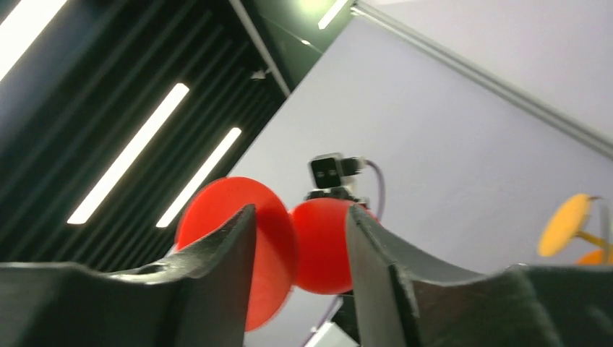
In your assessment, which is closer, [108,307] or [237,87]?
[108,307]

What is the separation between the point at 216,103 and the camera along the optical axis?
2478mm

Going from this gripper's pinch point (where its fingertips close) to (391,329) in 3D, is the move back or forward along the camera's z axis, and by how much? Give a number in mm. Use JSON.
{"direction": "back", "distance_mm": 76}

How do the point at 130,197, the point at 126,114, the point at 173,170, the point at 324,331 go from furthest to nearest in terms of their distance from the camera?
the point at 173,170 → the point at 130,197 → the point at 126,114 → the point at 324,331

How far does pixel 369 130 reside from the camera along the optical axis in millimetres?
887

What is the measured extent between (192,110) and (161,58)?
0.512 m

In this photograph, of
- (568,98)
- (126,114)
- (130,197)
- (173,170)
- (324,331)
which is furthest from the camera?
(173,170)

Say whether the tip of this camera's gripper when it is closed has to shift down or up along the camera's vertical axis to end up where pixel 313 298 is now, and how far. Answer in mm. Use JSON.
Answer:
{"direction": "down", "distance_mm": 310}

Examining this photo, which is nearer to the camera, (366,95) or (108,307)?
(108,307)

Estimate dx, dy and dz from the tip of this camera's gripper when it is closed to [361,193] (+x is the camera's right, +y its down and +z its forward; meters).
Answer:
(0.157, 0.035, 0.715)

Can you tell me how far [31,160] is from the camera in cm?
160.6

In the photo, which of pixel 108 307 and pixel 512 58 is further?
pixel 512 58

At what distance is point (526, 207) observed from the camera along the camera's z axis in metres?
0.776

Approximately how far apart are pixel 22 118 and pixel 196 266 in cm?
193.5

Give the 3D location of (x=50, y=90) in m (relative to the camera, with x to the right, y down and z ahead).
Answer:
(-1.218, -0.406, 1.484)

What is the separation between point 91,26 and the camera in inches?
56.99

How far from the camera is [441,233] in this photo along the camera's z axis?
807mm

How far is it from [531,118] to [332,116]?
0.520 metres

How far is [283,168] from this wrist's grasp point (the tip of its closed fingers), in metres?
0.775

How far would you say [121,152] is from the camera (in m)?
2.016

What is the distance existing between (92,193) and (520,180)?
229.8 centimetres

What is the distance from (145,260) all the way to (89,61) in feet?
6.869

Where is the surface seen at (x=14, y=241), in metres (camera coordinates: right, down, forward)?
(-1.684, 0.389, 1.795)

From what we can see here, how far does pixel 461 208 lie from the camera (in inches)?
31.74

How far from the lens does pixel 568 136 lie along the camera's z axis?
0.780 meters

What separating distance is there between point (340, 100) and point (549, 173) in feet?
1.873

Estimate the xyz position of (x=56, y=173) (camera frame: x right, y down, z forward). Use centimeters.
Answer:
(-140.3, -0.8, 174.9)
